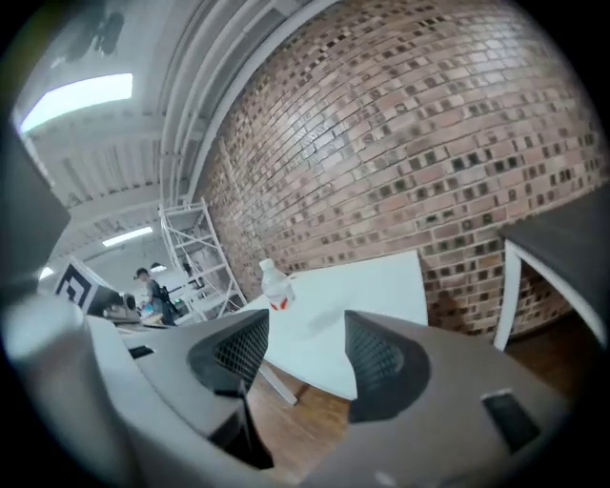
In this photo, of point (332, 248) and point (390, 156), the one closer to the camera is point (390, 156).
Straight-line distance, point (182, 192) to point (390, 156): 353.3 cm.
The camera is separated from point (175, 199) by 226.5 cm.
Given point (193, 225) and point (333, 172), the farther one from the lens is point (193, 225).
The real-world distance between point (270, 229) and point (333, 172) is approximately 64.1 cm.
